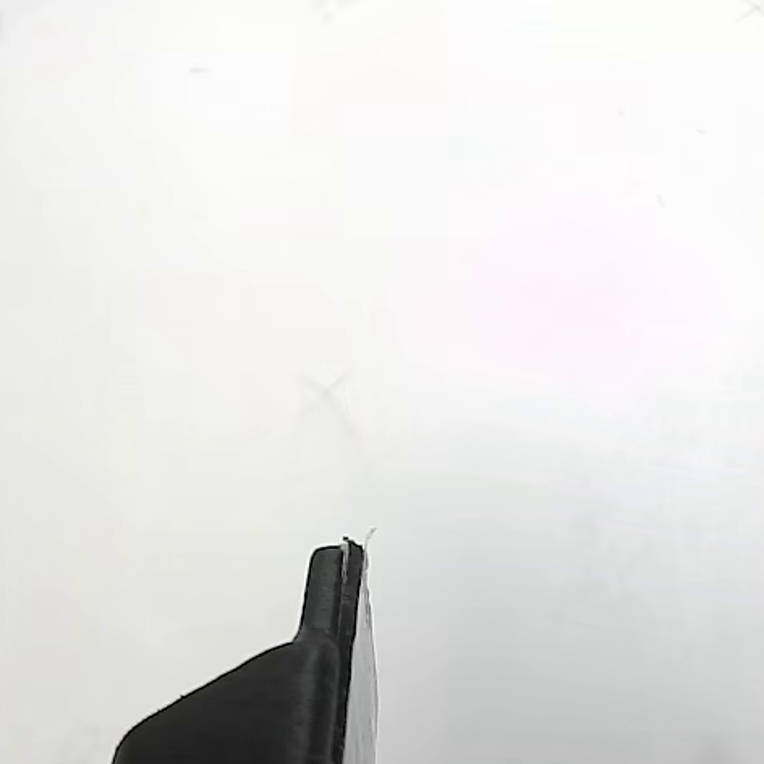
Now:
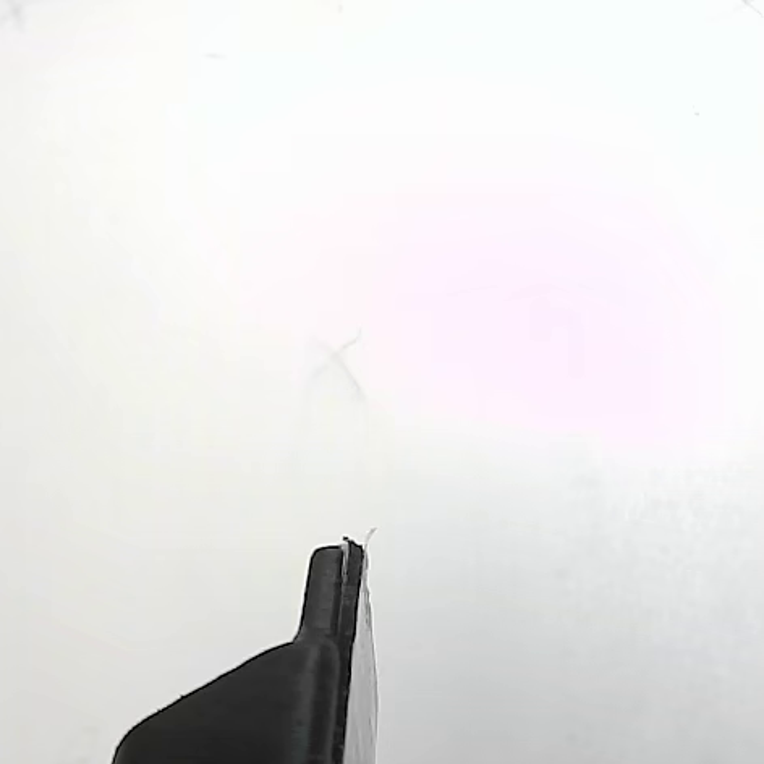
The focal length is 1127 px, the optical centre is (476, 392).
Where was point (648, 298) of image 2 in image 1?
[646, 329]
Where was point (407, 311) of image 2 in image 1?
[399, 344]
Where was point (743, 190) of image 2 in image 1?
[746, 211]
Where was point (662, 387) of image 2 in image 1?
[659, 424]
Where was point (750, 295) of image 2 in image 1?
[751, 325]
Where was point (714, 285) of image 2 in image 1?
[714, 315]
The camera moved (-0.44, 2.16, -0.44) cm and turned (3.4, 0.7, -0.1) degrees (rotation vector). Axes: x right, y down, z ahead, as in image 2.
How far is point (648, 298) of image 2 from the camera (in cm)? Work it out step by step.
Match in image 1: (646, 329)
Lens distortion: small
With the camera's turn undone = (646, 329) rotated by (-3.4, -0.7, 0.1) degrees = (632, 396)
Parallax in y = 396 - 298 = 98 px
Pixels from centre = 396 - 392 = 4 px
Depth = (focal length · move down - pixels from centre · move ahead) / parallax = (1127 · 2.16 - 4 · (-0.44)) / 98 = (2434.32 - (-1.76)) / 98 = 2436.08 / 98 = 24.9 cm
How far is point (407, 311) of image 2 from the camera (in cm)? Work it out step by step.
Match in image 1: (399, 344)
Lens distortion: small
With the camera's turn undone = (399, 344) rotated by (-3.4, -0.7, 0.1) degrees = (385, 411)
Parallax in y = 411 - 311 = 100 px
Pixels from centre = 411 - 392 = 19 px
Depth = (focal length · move down - pixels from centre · move ahead) / parallax = (1127 · 2.16 - 19 · (-0.44)) / 100 = (2434.32 - (-8.36)) / 100 = 2442.68 / 100 = 24.4 cm
